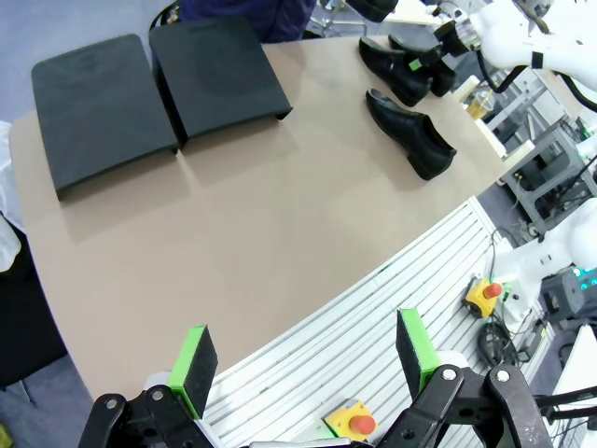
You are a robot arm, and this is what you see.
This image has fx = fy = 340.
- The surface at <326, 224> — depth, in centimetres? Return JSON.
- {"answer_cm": 61.7}
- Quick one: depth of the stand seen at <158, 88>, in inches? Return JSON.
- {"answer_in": 21.6}
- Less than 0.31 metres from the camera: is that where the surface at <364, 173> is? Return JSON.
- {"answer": false}
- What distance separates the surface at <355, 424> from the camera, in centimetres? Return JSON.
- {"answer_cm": 53.5}
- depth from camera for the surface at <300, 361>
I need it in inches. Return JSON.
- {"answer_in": 25.0}
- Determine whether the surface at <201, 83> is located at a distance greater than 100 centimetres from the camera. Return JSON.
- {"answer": false}
